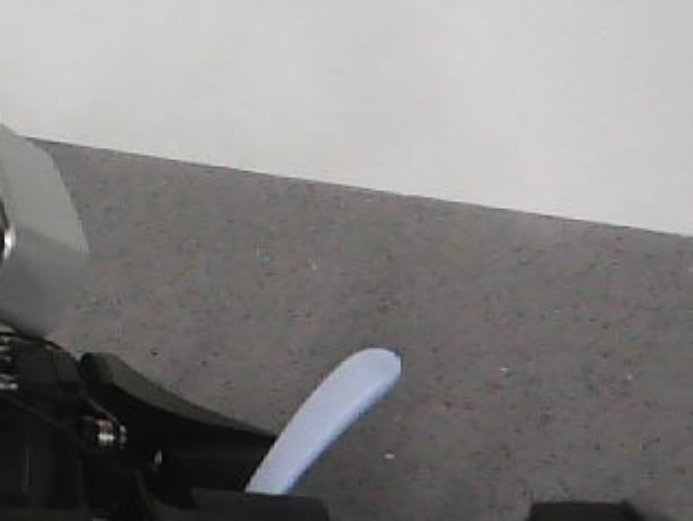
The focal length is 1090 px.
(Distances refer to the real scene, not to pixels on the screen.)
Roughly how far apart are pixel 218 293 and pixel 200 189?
0.109 meters

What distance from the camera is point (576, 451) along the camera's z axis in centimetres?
50.8

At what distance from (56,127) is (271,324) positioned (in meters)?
0.256

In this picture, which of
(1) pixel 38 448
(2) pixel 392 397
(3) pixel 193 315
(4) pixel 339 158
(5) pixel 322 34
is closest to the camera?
(1) pixel 38 448

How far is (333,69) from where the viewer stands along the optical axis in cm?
64.9

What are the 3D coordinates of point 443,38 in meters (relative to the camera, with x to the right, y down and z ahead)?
(0.054, -0.123, 0.615)

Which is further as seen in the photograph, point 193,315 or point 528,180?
point 528,180

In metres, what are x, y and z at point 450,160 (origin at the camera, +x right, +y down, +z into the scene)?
(0.063, -0.059, 0.660)

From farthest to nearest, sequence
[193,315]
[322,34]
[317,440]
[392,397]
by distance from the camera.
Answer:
[322,34] > [193,315] > [392,397] > [317,440]

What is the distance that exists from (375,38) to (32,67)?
0.243m

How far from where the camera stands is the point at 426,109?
2.115 feet

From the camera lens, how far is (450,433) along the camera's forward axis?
1.702 feet

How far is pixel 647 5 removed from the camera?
56.9 centimetres

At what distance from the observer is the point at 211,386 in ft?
1.800

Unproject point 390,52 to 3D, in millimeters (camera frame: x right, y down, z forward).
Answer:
(26, -119, 630)

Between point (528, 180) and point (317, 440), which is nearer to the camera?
point (317, 440)

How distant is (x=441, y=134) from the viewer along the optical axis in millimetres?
651

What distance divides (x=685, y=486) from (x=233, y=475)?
235 millimetres

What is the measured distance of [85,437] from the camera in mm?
299

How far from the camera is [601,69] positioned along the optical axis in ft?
1.960

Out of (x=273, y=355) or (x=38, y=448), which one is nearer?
(x=38, y=448)

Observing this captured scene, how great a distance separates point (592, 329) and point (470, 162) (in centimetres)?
13.5

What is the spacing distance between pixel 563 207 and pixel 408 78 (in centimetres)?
11.9
